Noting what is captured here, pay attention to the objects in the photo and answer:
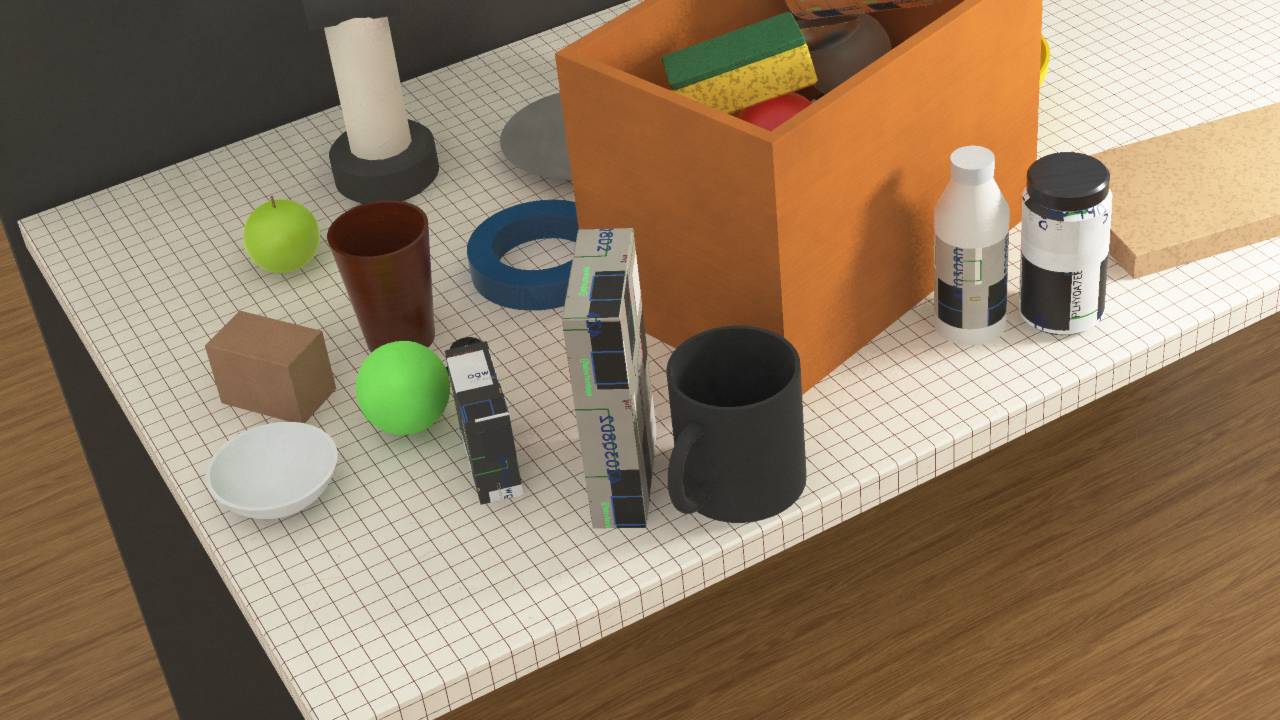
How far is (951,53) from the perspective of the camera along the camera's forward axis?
137.4cm

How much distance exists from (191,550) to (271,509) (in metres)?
0.69

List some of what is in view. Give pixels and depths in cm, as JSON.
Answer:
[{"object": "box", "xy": [610, 377], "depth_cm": 123.1}]

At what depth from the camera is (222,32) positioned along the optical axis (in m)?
1.70

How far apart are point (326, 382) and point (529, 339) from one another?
155mm

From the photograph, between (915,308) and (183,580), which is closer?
(915,308)

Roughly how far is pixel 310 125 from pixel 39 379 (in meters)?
1.11

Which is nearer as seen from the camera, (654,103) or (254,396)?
(654,103)

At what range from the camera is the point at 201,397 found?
4.808 ft

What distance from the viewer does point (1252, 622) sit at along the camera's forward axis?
215.5cm

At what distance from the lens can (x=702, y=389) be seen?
133.4 cm

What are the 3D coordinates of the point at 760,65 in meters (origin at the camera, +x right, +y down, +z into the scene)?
(0.084, -0.205, 1.369)

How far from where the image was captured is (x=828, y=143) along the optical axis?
1.30m

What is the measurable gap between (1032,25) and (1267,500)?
1051mm

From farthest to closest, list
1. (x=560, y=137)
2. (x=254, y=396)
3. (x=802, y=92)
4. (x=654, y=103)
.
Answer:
(x=560, y=137) > (x=802, y=92) > (x=254, y=396) > (x=654, y=103)

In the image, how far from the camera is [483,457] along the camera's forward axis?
1.32 meters

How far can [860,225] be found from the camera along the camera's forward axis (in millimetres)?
1373

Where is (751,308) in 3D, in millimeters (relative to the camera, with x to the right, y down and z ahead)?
(77, -36, 1366)
